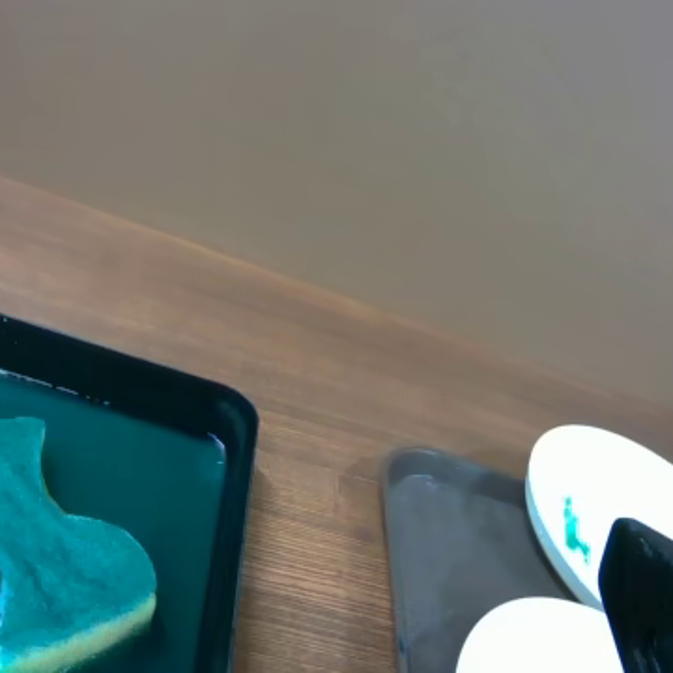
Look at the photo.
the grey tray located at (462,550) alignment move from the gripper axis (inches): right by 4, then down by 8
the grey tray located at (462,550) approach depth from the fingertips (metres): 0.20
